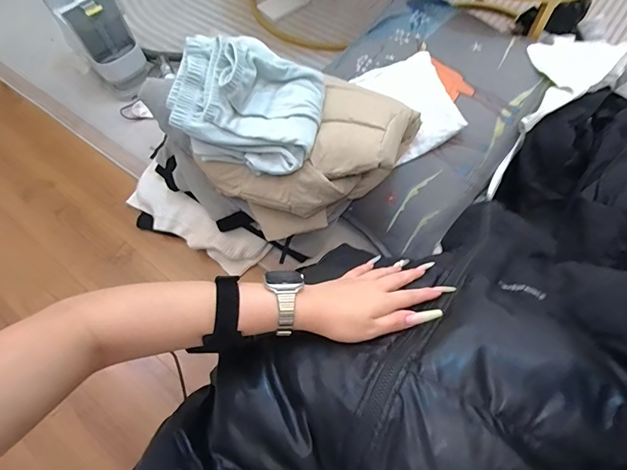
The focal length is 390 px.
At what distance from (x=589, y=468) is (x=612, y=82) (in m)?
0.781

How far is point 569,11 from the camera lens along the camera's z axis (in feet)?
3.791

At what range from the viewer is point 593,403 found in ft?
1.099

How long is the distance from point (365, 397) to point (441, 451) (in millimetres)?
76

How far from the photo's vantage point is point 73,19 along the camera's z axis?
1.036m

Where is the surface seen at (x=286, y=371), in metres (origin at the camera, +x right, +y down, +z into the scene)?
(-0.027, 0.140, 0.393)

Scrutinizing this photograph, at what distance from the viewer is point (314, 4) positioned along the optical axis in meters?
1.381

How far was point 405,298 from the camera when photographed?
0.420 m

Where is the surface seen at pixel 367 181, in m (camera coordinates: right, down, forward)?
(0.117, -0.112, 0.821)

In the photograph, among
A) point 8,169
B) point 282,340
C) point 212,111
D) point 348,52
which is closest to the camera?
point 282,340

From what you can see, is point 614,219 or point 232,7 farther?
point 232,7

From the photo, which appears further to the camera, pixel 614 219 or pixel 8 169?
pixel 8 169

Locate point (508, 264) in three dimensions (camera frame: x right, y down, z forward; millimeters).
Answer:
(265, 40, 515)

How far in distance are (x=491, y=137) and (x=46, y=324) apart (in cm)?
86.6

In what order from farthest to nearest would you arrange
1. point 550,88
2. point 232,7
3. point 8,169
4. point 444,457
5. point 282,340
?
point 232,7
point 8,169
point 550,88
point 282,340
point 444,457

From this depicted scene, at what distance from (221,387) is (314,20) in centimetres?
131.7

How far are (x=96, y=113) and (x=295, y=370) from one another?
44.54 inches

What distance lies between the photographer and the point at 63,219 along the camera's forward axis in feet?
3.414

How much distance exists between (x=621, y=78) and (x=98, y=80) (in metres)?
1.314

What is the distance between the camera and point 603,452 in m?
0.333

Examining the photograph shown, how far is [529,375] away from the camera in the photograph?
13.51 inches

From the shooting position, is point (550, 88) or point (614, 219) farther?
point (550, 88)

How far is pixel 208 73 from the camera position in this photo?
684mm
